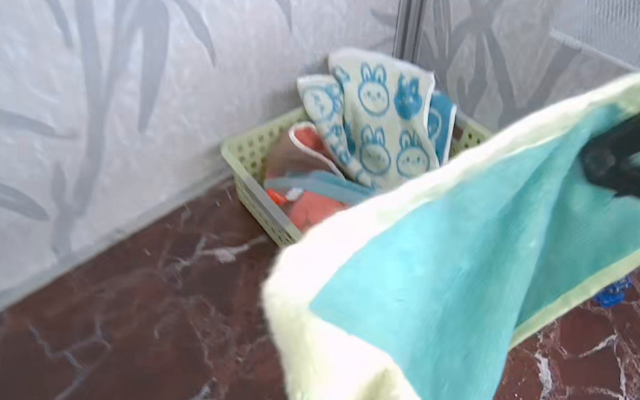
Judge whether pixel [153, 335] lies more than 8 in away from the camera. Yes
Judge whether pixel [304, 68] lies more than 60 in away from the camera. No
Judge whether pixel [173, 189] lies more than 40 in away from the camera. No
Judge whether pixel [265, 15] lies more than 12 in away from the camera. Yes
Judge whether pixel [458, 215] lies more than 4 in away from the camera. Yes
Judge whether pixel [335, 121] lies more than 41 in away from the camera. No
